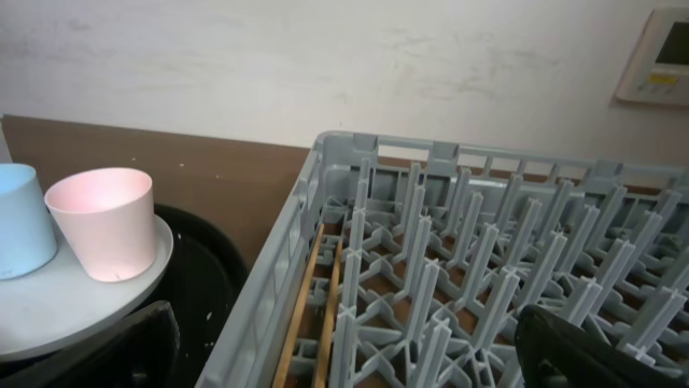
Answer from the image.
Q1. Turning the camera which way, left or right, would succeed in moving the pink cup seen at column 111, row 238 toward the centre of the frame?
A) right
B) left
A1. B

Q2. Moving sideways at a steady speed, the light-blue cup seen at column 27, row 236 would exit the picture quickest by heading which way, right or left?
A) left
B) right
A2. A

